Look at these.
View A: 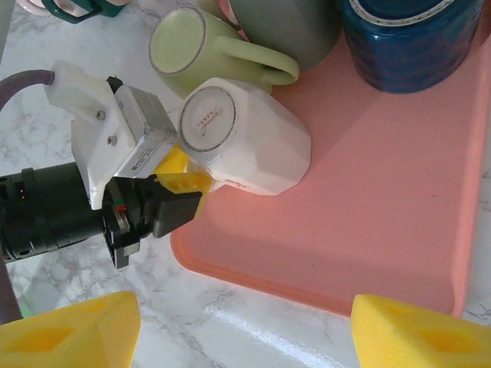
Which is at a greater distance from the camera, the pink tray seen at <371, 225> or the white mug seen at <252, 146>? The pink tray
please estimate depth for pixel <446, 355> 5.9 cm
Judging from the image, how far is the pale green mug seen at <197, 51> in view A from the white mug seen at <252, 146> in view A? 8.8 cm
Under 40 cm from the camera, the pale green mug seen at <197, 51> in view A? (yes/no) Yes
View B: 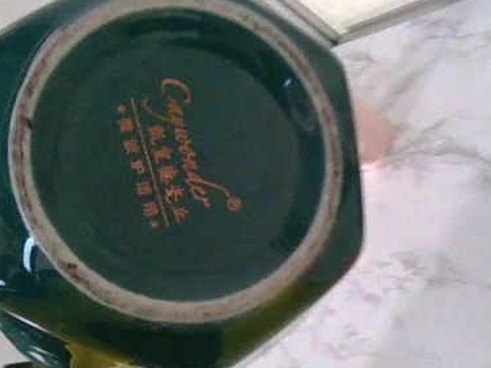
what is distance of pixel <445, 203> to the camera 51.1 cm
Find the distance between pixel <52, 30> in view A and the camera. 52.2 cm
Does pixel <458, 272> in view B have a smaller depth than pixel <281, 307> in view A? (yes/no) No
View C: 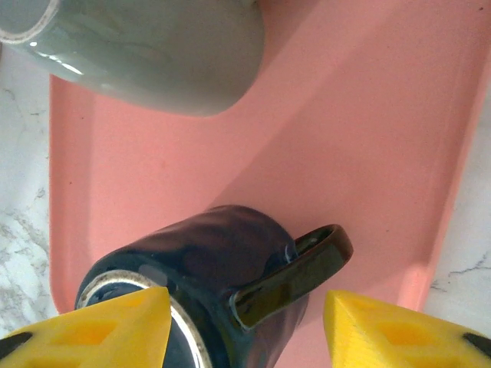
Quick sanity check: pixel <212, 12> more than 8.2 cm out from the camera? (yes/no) Yes
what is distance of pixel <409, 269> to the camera 14.5 cm
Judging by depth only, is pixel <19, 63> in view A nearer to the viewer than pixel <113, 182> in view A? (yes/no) No
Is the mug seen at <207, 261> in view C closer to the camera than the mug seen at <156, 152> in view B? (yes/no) No
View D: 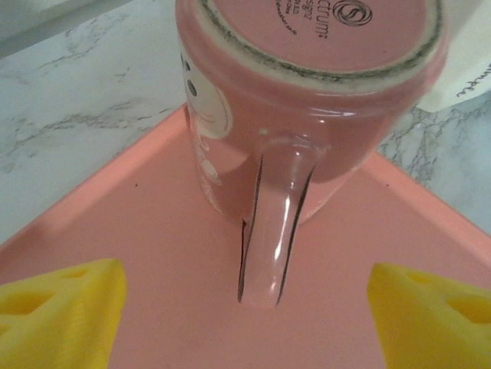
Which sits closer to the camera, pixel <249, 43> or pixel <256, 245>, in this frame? Pixel <249, 43>
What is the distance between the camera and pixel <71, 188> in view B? 6.6 cm
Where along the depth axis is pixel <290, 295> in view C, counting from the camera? 10.9 cm
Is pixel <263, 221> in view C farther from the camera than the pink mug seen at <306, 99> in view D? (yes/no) Yes
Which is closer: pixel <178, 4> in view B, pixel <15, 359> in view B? Pixel <178, 4> in view B
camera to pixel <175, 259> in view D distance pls 16.7 cm
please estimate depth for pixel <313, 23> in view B 87.0 cm
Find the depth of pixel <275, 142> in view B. 7.8 cm
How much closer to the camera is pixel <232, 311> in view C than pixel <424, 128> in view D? 12.0 cm
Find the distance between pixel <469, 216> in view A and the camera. 22.7 cm
